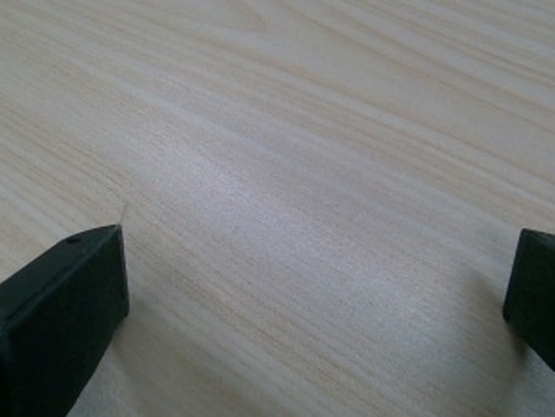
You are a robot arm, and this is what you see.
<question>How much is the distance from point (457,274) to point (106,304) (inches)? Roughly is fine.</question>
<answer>3 in</answer>
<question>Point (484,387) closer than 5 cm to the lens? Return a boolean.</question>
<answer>false</answer>
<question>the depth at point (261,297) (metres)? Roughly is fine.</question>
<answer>0.10 m</answer>
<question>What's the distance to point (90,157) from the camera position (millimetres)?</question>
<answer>117 mm</answer>
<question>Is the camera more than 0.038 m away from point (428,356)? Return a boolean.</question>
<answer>true</answer>
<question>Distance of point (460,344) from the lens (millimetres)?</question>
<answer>94 mm</answer>
